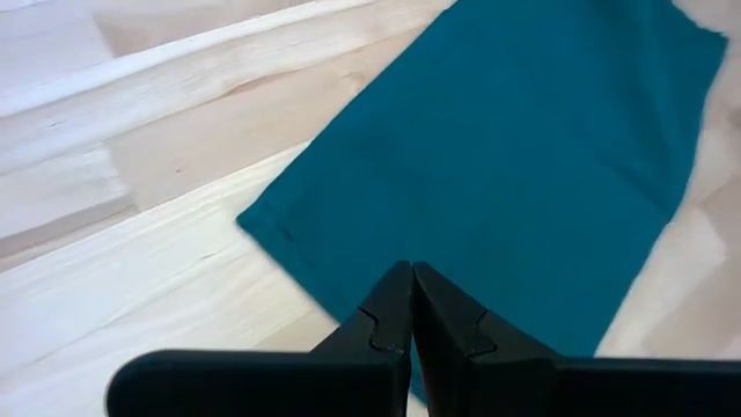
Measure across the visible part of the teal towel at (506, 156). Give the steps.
Physical span: about 24.0 cm
Edges: (402, 54), (631, 279)
Apparent span = sqrt((631 - 402)^2 + (279 - 54)^2) = 321 px
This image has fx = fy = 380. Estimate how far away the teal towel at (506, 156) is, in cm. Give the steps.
Distance = focal length * physical span / apparent span = 380 * 24.0 / 321 = 28.4 cm
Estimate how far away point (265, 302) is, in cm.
21.2
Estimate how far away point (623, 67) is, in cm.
33.2
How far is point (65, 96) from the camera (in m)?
0.21
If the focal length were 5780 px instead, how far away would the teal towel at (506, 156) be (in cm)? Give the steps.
Distance = focal length * physical span / apparent span = 5780 * 24.0 / 321 = 432.1 cm
